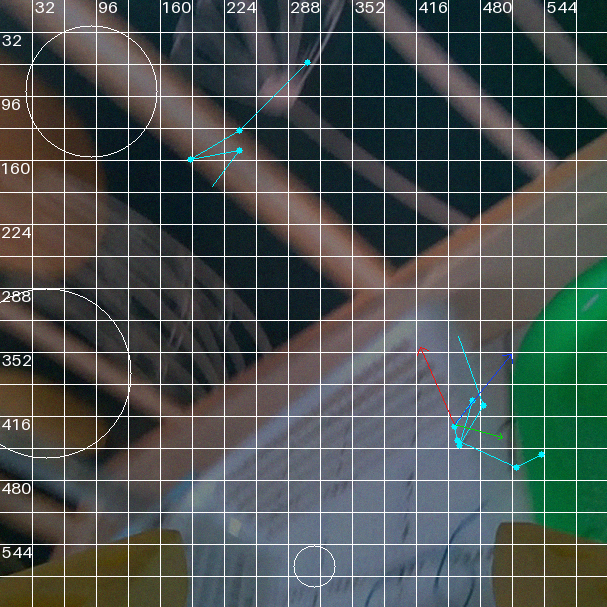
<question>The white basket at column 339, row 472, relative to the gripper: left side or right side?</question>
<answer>right</answer>
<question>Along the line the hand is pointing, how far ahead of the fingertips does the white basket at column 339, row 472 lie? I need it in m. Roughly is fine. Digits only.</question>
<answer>0.35</answer>
